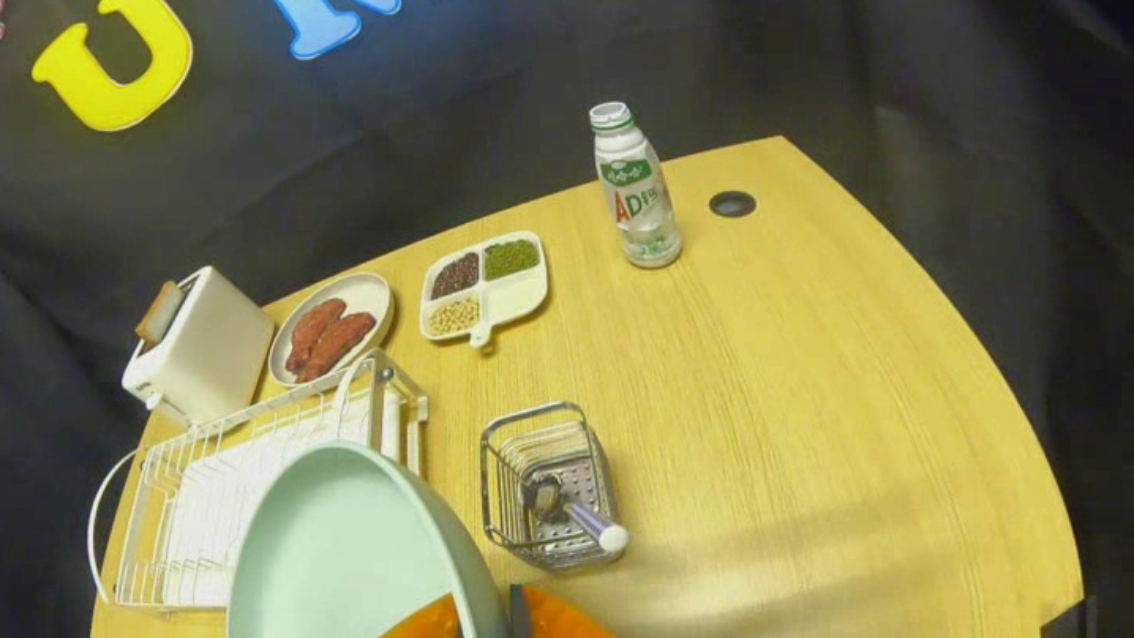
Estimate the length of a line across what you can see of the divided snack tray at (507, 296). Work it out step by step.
Actual span ≈ 15.7 cm
Edge pixels: (419, 319), (545, 267)
Span in the image = √((545 − 419)² + (319 − 267)²) = 136 px
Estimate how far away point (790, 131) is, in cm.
65.3
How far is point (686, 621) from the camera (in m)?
0.30
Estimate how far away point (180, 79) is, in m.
0.51
